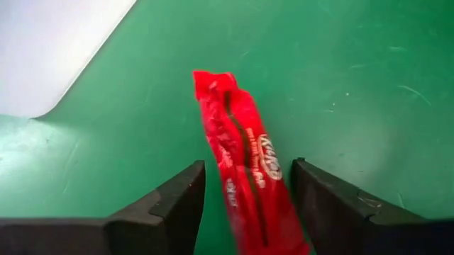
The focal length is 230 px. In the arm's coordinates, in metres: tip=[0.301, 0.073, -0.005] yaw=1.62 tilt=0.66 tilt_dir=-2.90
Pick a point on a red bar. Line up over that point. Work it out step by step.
Red bar: pixel (244, 176)
Going straight down, the gripper lands at: (250, 169)
Offset right in the image ≈ -0.001 m
Offset up in the image ≈ -0.005 m
Image right, in the arm's axes = (cos(yaw), sin(yaw)) = (cos(1.62), sin(1.62)) = (-0.049, 0.999)
Image up, in the arm's axes = (-sin(yaw), cos(yaw)) = (-0.999, -0.049)
Move = offset right * image right + offset up * image up = -0.001 * (-0.049, 0.999) + (-0.005) * (-0.999, -0.049) = (0.005, -0.001) m
New position = tip + move = (0.301, 0.073) + (0.005, -0.001) = (0.306, 0.072) m
Length of the move = sqrt(0.005^2 + (-0.001)^2) = 0.005 m
Lined up before the move (within 0.02 m)? 0.005 < 0.02, so yes
